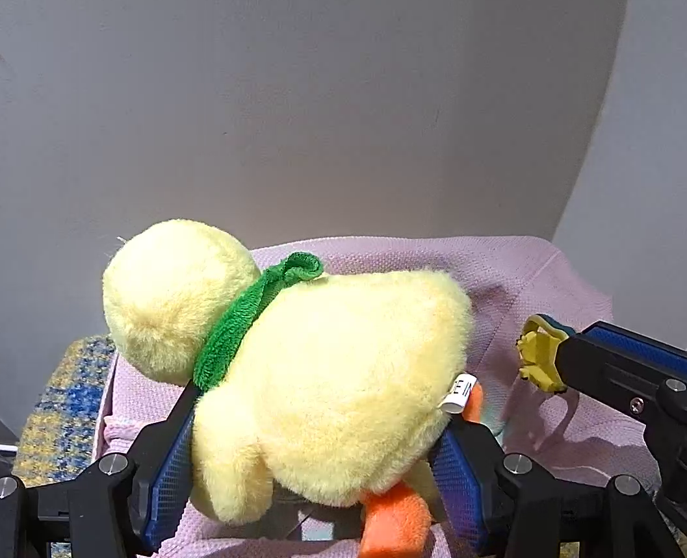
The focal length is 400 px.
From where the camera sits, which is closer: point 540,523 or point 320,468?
point 540,523

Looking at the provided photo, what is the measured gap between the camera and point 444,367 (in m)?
0.091

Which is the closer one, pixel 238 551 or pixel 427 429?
pixel 427 429

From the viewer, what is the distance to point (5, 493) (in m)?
0.051

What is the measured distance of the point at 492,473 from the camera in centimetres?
7.5

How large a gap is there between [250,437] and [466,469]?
51 millimetres

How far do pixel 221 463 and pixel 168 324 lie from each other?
39mm

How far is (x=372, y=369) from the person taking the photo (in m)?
0.088

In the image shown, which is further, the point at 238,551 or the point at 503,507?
the point at 238,551

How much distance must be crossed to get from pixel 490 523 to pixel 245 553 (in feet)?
0.356

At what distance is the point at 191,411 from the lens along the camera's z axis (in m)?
0.094

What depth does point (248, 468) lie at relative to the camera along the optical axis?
8.8 cm

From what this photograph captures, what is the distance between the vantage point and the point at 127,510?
6.2cm

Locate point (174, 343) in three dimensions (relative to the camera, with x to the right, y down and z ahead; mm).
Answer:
(-46, 17, 100)

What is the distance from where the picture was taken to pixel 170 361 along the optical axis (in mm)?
102

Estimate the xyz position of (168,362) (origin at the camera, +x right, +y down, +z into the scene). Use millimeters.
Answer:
(-49, 23, 102)

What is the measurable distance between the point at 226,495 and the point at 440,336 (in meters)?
0.066
